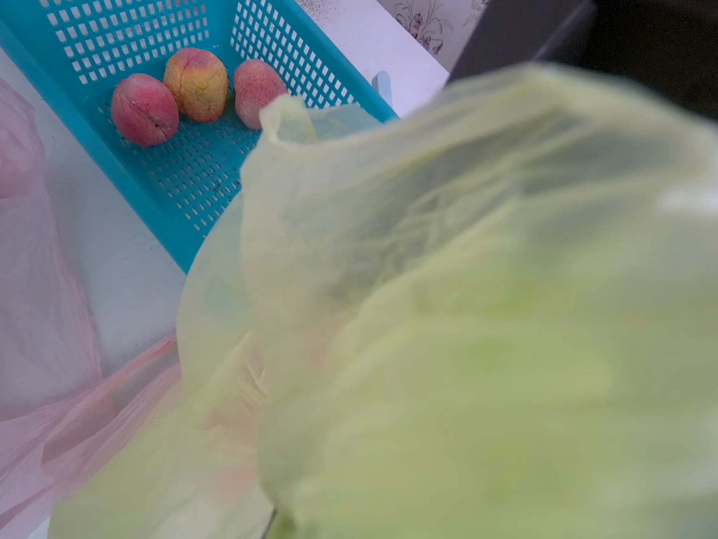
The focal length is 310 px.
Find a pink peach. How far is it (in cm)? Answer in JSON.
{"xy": [142, 103], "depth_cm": 30.0}
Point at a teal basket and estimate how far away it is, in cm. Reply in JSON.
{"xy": [84, 35], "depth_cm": 31.1}
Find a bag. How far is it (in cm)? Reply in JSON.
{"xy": [4, 422], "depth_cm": 24.0}
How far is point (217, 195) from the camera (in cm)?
35.4
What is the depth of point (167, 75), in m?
0.333
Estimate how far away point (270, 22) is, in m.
0.364
